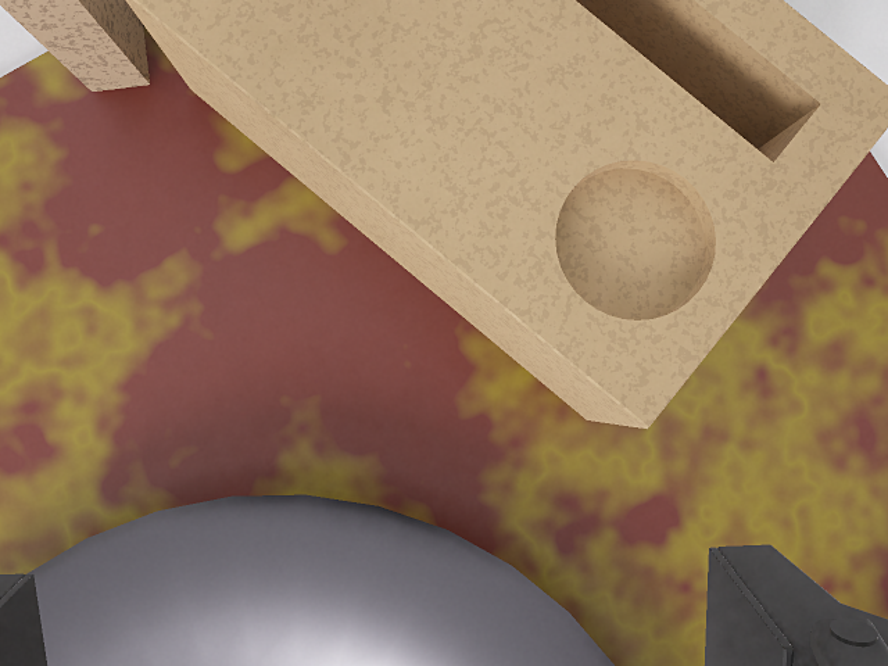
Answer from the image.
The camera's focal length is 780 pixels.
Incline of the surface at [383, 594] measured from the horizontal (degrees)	10 deg
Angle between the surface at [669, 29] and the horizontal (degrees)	90 deg
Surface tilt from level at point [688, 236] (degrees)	0 deg
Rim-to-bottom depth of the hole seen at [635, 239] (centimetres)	0.6 centimeters
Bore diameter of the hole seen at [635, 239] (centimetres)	3.4 centimeters
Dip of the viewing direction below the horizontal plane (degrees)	85 deg
